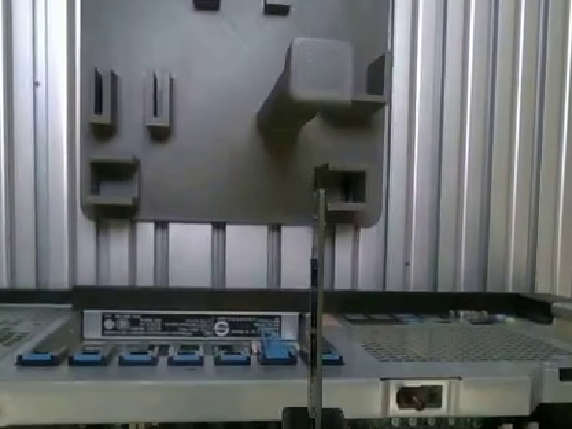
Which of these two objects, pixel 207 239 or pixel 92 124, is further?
pixel 207 239

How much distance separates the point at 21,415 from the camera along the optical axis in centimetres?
19.3

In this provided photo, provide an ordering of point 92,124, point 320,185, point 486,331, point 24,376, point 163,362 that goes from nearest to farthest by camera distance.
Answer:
point 24,376
point 163,362
point 486,331
point 92,124
point 320,185

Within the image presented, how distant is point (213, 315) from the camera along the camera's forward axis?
0.357 metres

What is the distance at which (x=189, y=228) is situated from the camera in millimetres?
373

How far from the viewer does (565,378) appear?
0.813 ft

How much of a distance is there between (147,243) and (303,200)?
112 mm

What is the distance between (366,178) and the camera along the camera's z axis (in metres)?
0.350

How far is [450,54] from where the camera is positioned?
0.404 meters

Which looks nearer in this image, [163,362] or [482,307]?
[163,362]

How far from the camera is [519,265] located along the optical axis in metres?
0.409

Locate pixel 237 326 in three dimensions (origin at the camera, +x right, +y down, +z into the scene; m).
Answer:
(-0.032, 0.076, 0.359)

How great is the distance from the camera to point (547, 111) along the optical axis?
417 mm

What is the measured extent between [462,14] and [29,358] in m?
0.365

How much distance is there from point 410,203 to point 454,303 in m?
0.078

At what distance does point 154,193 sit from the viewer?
36.5 cm

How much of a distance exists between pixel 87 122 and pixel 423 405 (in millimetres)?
266

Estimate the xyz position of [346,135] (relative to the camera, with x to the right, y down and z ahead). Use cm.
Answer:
(4.2, -5.5, 38.4)

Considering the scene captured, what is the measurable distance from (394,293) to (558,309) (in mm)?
106

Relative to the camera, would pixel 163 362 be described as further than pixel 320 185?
No

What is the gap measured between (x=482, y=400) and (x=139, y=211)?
0.243 metres

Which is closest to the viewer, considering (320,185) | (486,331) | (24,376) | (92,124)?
(24,376)

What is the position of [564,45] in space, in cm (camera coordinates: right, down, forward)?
(20.9, -12.6, 42.0)
